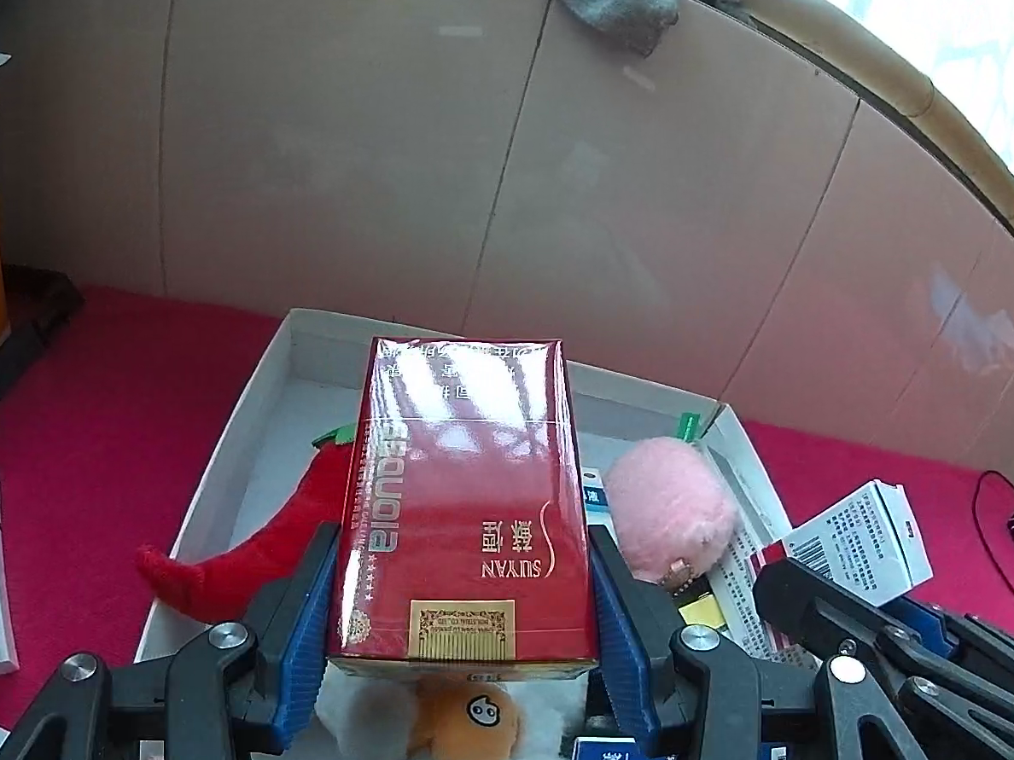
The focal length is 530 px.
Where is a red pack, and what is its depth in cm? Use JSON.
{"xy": [464, 565], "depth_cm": 10.0}
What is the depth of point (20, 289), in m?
0.234
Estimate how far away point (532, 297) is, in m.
0.306
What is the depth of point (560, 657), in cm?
9.0
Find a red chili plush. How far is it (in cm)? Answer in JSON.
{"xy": [212, 592], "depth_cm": 13.4}
